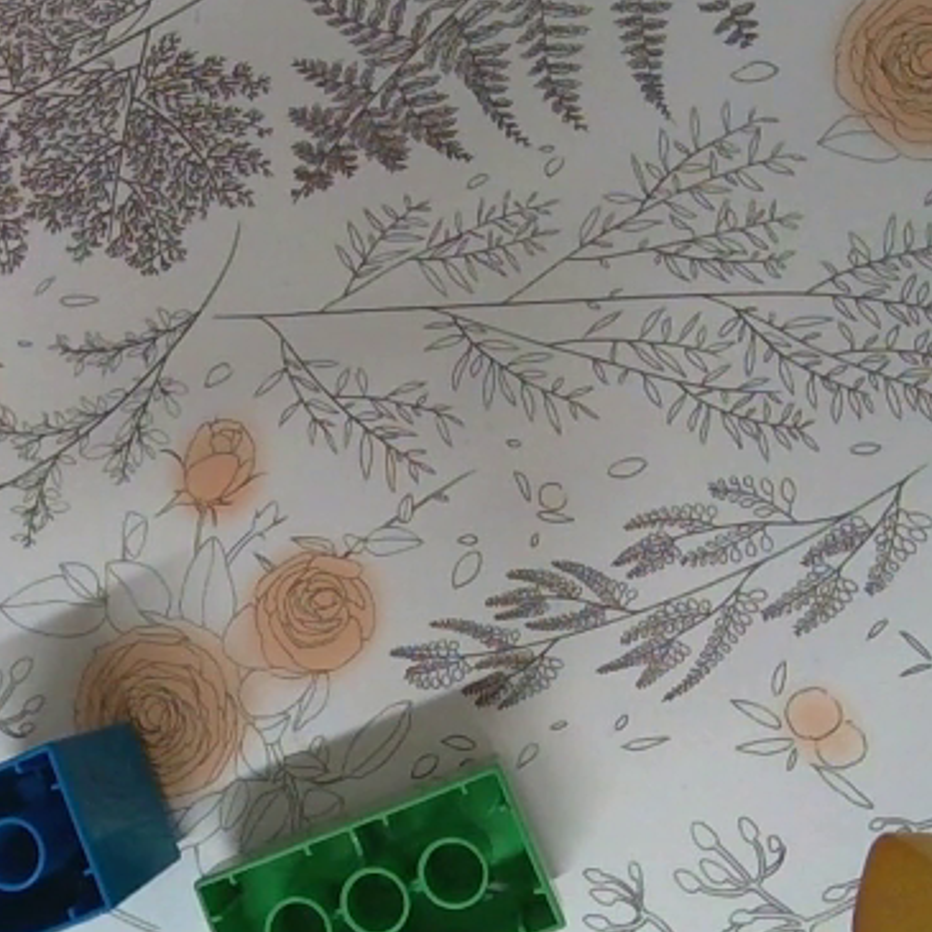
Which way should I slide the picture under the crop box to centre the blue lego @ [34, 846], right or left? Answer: right
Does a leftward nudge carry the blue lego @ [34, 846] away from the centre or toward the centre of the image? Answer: away from the centre
